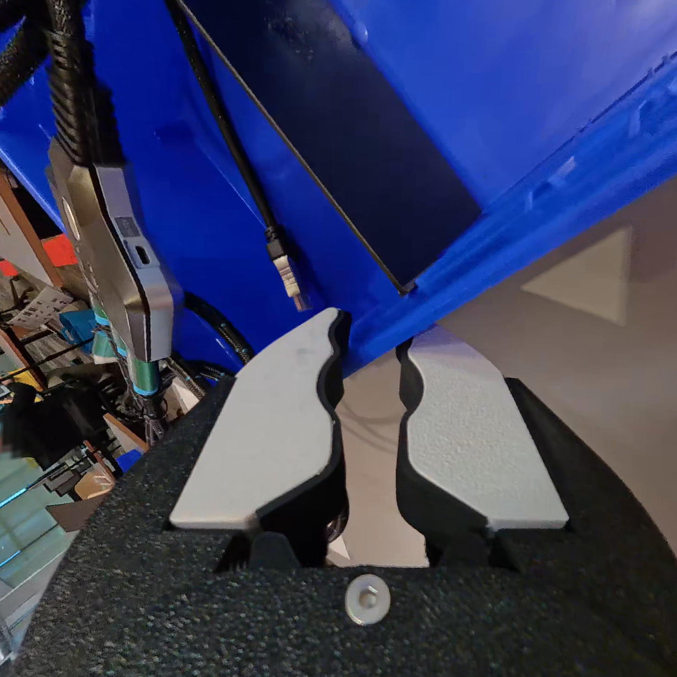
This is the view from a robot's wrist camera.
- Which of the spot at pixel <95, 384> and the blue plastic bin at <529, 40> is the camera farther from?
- the spot at pixel <95, 384>
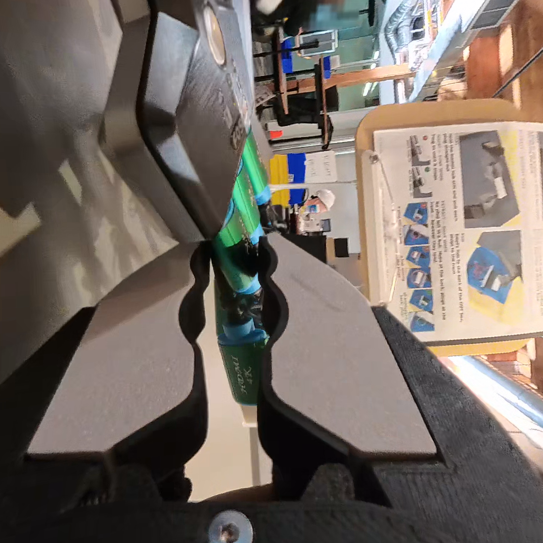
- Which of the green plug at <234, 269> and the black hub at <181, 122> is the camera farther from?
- the green plug
